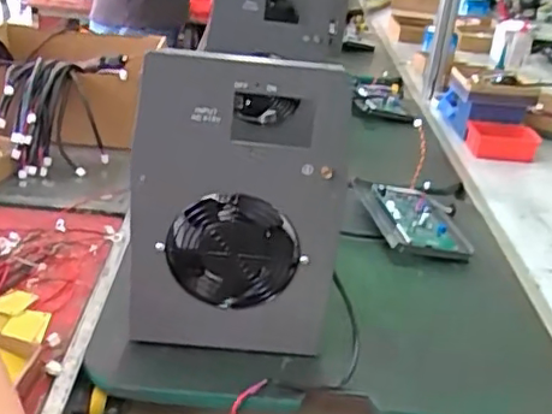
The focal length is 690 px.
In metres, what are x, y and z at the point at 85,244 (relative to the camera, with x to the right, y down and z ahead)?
(-0.296, 0.059, 1.076)

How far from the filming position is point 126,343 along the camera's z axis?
0.850 meters

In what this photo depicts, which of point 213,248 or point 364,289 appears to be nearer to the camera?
point 213,248

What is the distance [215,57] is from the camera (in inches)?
27.51

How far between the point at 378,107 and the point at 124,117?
71.5 centimetres

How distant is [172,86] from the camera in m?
0.699

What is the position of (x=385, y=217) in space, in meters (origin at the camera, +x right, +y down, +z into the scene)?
(0.187, 0.017, 1.188)

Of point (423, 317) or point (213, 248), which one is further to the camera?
point (423, 317)

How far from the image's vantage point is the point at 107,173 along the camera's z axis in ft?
4.410

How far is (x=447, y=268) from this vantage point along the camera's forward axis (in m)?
1.100

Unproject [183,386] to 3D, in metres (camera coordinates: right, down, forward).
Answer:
(-0.108, 0.209, 0.804)

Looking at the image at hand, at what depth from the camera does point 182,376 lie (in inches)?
32.15

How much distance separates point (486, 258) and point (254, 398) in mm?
495

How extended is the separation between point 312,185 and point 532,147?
0.983m

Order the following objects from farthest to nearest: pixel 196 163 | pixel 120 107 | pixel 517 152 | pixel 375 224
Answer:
pixel 517 152, pixel 120 107, pixel 375 224, pixel 196 163

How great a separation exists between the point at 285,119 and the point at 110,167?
0.381 metres

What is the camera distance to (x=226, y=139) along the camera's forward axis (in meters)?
0.728

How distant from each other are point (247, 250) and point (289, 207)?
7.4 cm

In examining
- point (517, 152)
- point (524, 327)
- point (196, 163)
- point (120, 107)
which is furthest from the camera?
point (517, 152)

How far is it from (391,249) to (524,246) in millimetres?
299

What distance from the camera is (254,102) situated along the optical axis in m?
1.411

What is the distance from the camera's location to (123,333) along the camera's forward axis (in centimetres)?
84.7

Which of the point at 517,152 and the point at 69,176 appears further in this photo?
the point at 517,152
